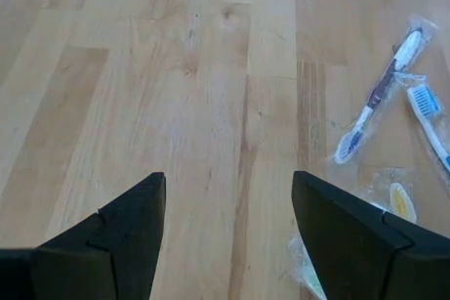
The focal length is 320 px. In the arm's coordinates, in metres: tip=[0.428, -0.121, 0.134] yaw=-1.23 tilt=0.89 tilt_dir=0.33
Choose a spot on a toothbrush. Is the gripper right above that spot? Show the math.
Toothbrush: at (408, 49)
Where the gripper would land: (211, 251)
Gap right in the picture ≈ 0.191 m
Gap up in the picture ≈ 0.177 m
Picture right, in the arm's axes = (cos(yaw), sin(yaw)) = (cos(-1.23), sin(-1.23)) = (0.334, -0.942)
Picture up, in the arm's axes = (-sin(yaw), cos(yaw)) = (0.942, 0.334)
Move = gap right × picture right + gap up × picture up = 0.191 × (0.334, -0.942) + 0.177 × (0.942, 0.334) = (0.231, -0.121) m
Target = tip + move = (0.428, -0.121) + (0.231, -0.121) = (0.659, -0.242) m
Length of the move = √(0.231² + (-0.121)²) = 0.261 m
Lined up (within 0.02 m)? 0.261 ≥ 0.02, so no
